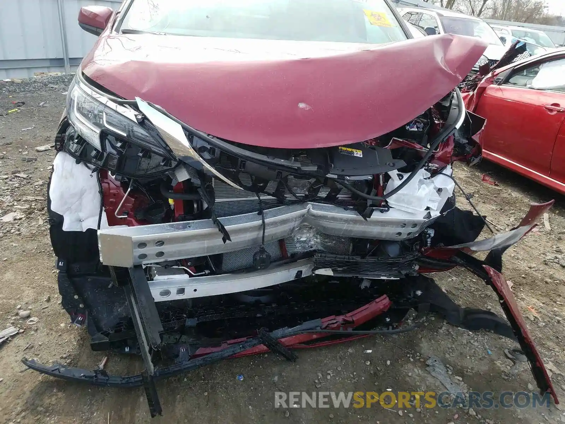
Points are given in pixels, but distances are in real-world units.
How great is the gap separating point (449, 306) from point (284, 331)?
41.4 inches

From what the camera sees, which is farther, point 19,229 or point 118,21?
point 19,229

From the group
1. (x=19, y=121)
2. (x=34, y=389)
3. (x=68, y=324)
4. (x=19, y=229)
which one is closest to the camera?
(x=34, y=389)

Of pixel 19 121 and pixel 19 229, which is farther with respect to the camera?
pixel 19 121

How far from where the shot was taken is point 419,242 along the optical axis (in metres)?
2.22

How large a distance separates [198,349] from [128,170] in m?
0.97

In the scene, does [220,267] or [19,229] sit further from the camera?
[19,229]

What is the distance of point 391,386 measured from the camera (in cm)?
201

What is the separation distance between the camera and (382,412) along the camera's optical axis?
1.87 metres

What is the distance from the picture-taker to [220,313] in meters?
2.06

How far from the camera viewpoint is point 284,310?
216 cm

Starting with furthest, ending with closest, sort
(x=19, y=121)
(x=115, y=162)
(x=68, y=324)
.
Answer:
(x=19, y=121) > (x=68, y=324) > (x=115, y=162)

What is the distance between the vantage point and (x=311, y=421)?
1803 millimetres

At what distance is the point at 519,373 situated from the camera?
212 centimetres

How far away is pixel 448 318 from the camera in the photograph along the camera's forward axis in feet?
7.61

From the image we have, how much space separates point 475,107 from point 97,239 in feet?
14.9

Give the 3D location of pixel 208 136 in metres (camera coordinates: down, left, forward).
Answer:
(-0.29, 0.28, 1.48)

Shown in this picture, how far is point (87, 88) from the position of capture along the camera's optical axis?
66.3 inches

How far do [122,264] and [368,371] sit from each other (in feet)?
4.60

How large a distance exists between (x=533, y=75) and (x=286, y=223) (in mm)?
3907

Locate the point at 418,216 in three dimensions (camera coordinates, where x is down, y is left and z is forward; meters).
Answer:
(0.02, -0.68, 1.90)

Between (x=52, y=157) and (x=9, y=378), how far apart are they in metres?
3.06

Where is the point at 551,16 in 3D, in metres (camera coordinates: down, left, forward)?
(-15.57, -21.46, 30.64)
